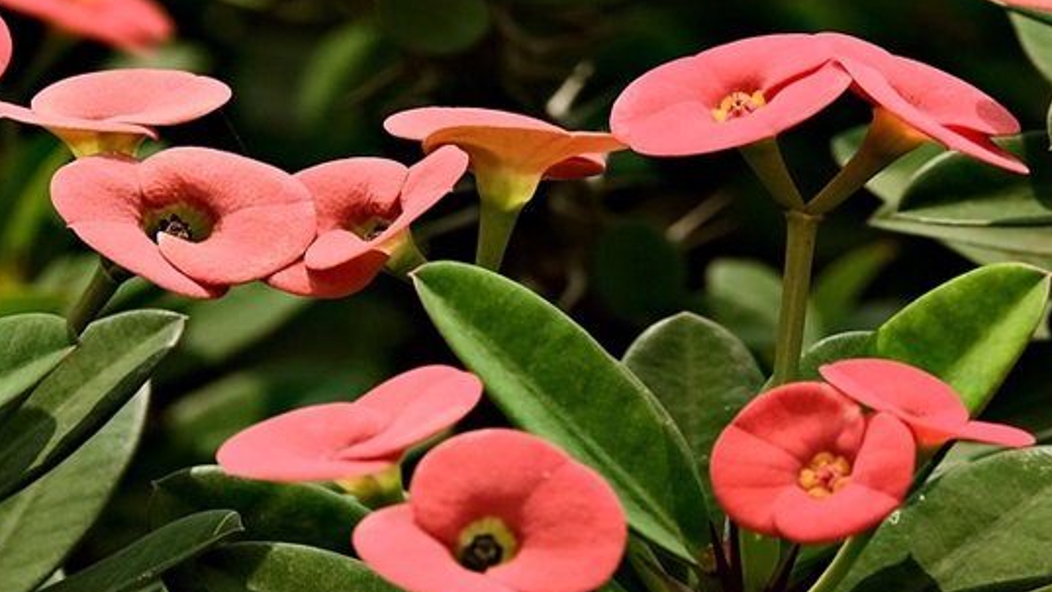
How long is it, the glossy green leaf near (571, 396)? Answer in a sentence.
The span of the glossy green leaf near (571, 396) along its longest direction is 2in.
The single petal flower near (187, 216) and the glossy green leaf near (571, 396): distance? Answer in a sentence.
Between the single petal flower near (187, 216) and the glossy green leaf near (571, 396), the distance is 2in.
